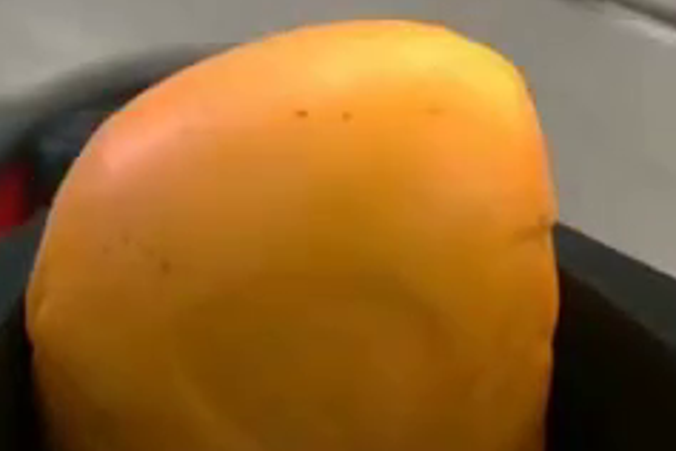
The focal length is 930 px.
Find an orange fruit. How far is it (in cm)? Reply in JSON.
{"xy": [295, 286], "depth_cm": 7.4}
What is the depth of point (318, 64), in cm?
8.1
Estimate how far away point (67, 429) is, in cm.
8.0
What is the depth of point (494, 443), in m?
0.08
